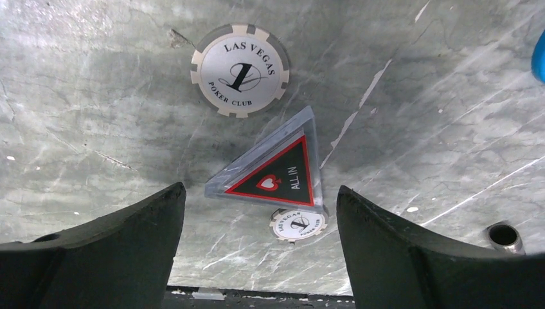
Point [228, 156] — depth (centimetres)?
14.4
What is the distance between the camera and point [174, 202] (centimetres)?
13.0
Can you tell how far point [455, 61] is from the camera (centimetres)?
12.3
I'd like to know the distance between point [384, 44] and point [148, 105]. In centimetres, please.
10.4
